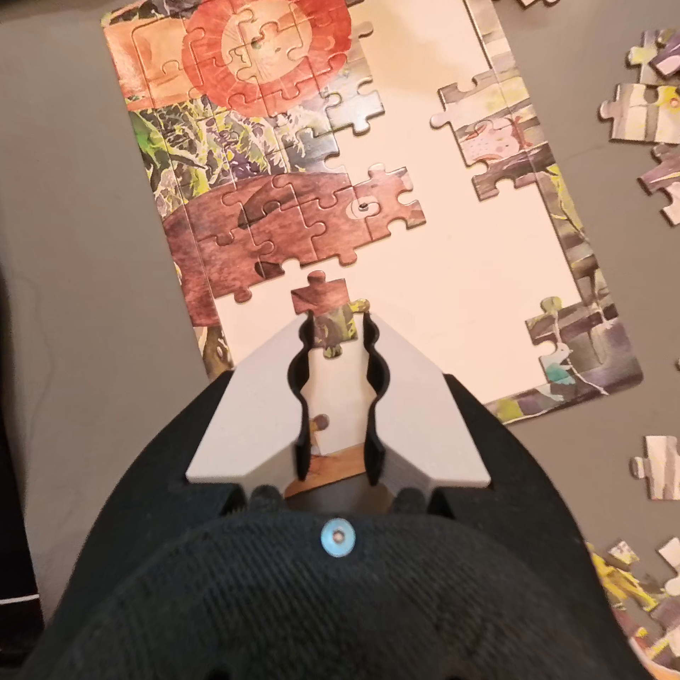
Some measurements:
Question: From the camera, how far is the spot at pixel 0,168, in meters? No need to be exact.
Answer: approx. 0.17 m

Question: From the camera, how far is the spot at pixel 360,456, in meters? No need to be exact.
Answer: approx. 0.15 m

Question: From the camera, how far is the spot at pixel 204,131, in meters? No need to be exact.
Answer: approx. 0.17 m

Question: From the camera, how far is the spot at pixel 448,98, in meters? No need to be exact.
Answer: approx. 0.16 m

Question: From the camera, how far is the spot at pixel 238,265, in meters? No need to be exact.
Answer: approx. 0.16 m

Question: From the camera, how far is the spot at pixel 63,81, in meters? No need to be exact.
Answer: approx. 0.17 m

